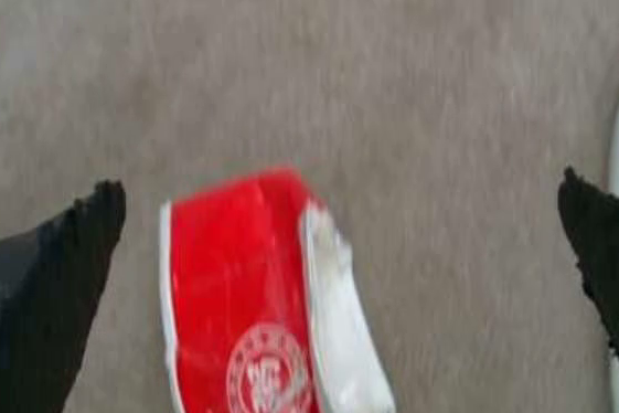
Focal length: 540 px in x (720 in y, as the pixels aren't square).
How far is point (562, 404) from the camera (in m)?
0.24
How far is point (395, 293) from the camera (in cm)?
26.9
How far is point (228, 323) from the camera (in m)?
0.25
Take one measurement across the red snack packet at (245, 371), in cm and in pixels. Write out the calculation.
True span ≈ 9.3 cm
Edges: (171, 383), (373, 351)
Span in the image = √((373 - 171)² + (383 - 351)²) = 205 px
